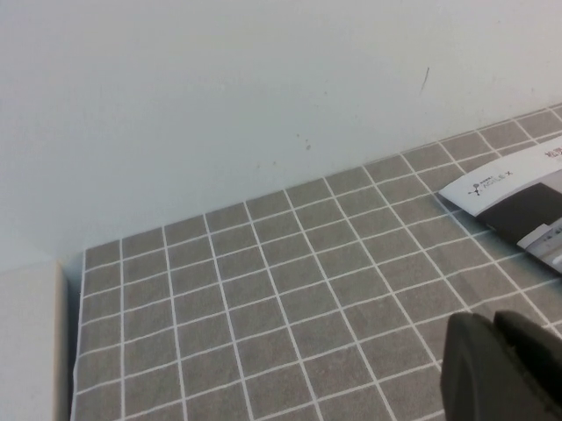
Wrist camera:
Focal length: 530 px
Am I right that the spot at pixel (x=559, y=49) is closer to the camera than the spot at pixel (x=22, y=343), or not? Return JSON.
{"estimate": false}
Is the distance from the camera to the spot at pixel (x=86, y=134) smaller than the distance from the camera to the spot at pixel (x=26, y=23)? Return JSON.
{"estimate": false}
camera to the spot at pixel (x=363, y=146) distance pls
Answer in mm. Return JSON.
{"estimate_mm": 651}
